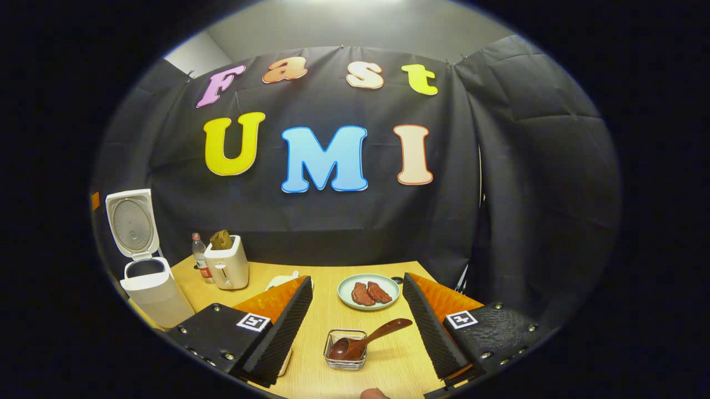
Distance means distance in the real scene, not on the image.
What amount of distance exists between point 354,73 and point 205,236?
115.8 centimetres

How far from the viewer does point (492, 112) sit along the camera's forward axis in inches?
22.00

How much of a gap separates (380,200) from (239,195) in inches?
23.40

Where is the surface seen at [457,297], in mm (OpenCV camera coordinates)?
(69, 74, 90)

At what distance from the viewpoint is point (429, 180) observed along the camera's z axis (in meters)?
0.715

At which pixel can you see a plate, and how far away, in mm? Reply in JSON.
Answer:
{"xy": [369, 292], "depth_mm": 491}

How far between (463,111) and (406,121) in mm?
343

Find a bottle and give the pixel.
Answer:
(199,257)

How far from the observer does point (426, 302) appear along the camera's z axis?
0.090 m

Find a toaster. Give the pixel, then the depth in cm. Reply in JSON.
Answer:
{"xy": [226, 266], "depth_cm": 42.2}

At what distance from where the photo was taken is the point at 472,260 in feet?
2.236

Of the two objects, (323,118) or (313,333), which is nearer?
(313,333)

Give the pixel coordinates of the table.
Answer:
[383, 366]

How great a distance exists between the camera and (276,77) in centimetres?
59.3

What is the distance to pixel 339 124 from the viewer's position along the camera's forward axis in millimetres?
671

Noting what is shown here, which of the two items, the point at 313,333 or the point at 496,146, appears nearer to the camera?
the point at 313,333

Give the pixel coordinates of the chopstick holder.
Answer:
(345, 357)

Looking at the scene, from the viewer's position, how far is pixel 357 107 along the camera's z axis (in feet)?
2.202

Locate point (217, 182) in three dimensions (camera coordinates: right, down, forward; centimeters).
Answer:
(-61.7, -9.8, 61.1)

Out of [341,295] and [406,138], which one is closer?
[341,295]

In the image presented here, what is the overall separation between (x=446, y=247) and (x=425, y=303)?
74.9 centimetres

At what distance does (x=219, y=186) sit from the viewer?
2.024 ft
